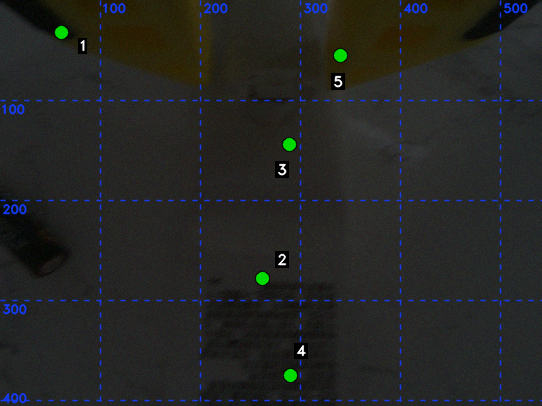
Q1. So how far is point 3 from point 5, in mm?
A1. roughly 26 mm

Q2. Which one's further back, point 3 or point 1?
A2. point 3

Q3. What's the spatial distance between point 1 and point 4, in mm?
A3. roughly 86 mm

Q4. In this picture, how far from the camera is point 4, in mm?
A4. roughly 78 mm

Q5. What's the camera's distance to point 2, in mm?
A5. roughly 83 mm

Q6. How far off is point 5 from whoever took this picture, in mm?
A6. roughly 77 mm

